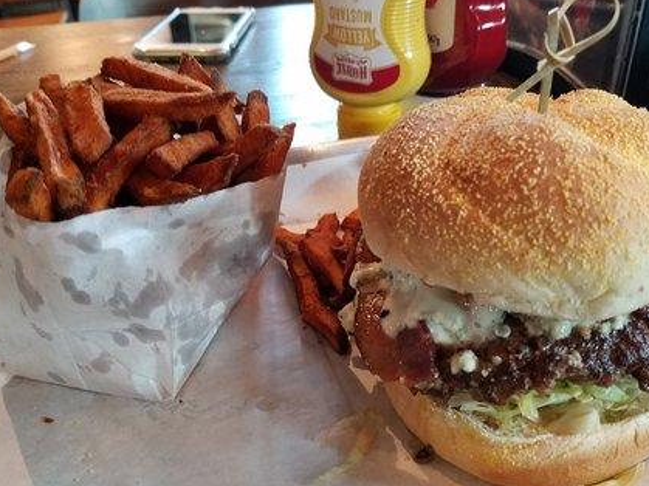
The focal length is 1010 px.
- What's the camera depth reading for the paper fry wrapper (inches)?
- 14.1 in
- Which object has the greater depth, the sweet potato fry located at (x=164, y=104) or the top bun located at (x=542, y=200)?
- the sweet potato fry
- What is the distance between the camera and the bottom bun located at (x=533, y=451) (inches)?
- 13.1 in
